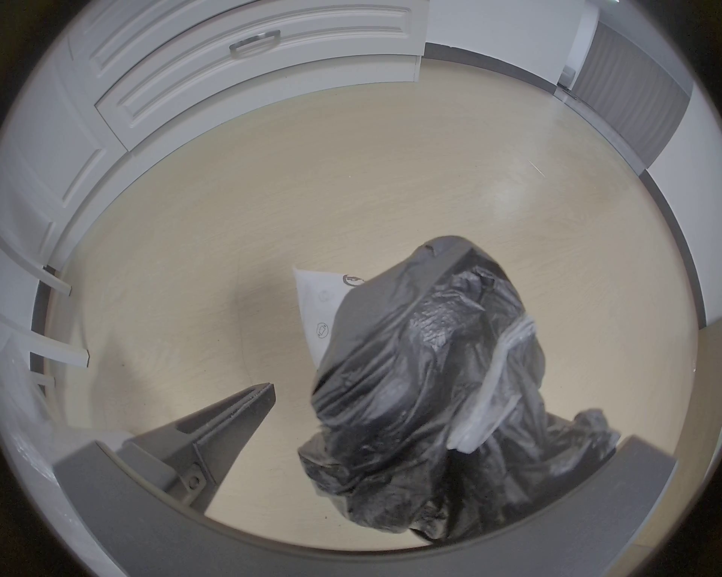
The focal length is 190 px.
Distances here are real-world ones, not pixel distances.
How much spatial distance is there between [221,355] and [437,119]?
0.476 m

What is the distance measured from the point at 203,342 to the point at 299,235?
0.141 m

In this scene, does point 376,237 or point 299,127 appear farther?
point 299,127

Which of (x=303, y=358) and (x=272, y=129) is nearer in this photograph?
(x=303, y=358)

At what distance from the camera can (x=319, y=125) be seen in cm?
27.1

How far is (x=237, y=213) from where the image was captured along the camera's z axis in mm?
204

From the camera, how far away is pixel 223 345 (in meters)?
0.150

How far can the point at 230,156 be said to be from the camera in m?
0.259

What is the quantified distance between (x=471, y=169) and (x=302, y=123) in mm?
296

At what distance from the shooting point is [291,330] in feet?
0.503

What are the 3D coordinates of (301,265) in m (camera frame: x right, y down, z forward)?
(-0.054, -0.022, 0.174)

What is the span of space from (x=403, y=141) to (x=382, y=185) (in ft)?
0.371

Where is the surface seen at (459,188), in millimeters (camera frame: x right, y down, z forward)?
(120, -122, 204)

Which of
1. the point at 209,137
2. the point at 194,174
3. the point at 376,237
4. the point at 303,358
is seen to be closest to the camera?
the point at 303,358

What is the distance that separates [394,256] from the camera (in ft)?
0.568

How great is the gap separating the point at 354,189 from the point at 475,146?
228 millimetres

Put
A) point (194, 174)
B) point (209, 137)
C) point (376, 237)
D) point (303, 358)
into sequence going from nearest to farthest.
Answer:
point (303, 358) → point (376, 237) → point (194, 174) → point (209, 137)

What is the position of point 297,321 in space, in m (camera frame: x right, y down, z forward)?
(-0.052, 0.027, 0.156)

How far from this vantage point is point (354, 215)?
0.192m

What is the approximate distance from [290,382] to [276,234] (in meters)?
0.141

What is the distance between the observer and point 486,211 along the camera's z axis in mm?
191

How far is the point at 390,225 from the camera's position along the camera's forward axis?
0.185m
